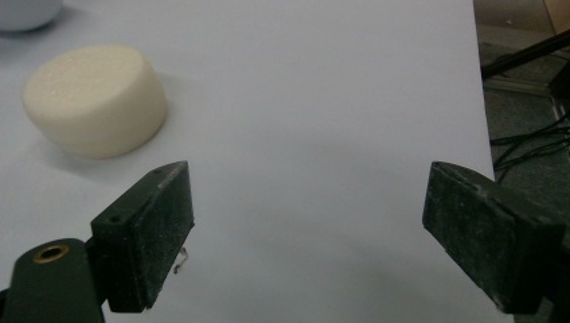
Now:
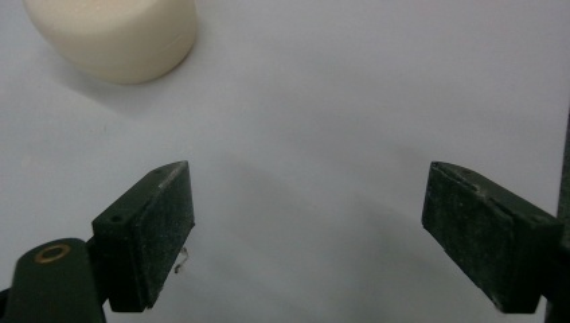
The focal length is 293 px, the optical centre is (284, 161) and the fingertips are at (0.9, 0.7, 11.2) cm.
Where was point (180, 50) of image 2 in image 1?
[152, 124]
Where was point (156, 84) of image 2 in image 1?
[132, 154]
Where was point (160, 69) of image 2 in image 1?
[135, 141]
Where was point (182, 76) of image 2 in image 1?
[155, 144]
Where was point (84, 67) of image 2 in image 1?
[69, 147]
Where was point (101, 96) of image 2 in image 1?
[83, 171]
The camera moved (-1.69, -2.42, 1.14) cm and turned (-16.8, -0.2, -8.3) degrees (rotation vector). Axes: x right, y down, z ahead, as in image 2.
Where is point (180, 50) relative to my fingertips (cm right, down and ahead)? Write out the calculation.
Same point in image 1: (152, 124)
Lens distortion: small
Without the rotation = (152, 124) rotated by (16.8, 0.2, 8.3) degrees = (155, 10)
Parallax in y = 10 - 50 = -40 px
Pixels from centre = 10 - 161 = -151 px
Depth = (focal length * move down - pixels from centre * move ahead) / parallax = (293 * (-2.42) - (-151) * 1.14) / (-40) = (-709.06 - (-172.14)) / (-40) = -536.92 / (-40) = 13.4 cm
Right of the camera = (x - centre x) * depth / focal length = (180 - 284) * 13.4 / 293 = -4.8 cm
Down from the camera = (y - centre y) * depth / focal length = (50 - 161) * 13.4 / 293 = -5.1 cm
From the fingertips = (right, down, depth) - fingertips = (-4.8, -5.1, 13.4) - (0.9, 0.7, 11.2) = (-5.7, -5.8, 2.2) cm
Would closing now pinch that exact spot? no
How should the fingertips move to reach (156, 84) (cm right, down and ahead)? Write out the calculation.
Same point in image 1: (132, 154)
Lens distortion: small
Without the rotation = (132, 154) rotated by (16.8, 0.2, 8.3) degrees = (133, 41)
Parallax in y = 41 - 84 = -43 px
Pixels from centre = 41 - 161 = -120 px
Depth = (focal length * move down - pixels from centre * move ahead) / parallax = (293 * (-2.42) - (-120) * 1.14) / (-43) = (-709.06 - (-136.8)) / (-43) = -572.26 / (-43) = 13.3 cm
Right of the camera = (x - centre x) * depth / focal length = (156 - 284) * 13.3 / 293 = -5.8 cm
Down from the camera = (y - centre y) * depth / focal length = (84 - 161) * 13.3 / 293 = -3.5 cm
From the fingertips = (right, down, depth) - fingertips = (-5.8, -3.5, 13.3) - (0.9, 0.7, 11.2) = (-6.7, -4.2, 2.1) cm
Would closing now pinch that exact spot? no
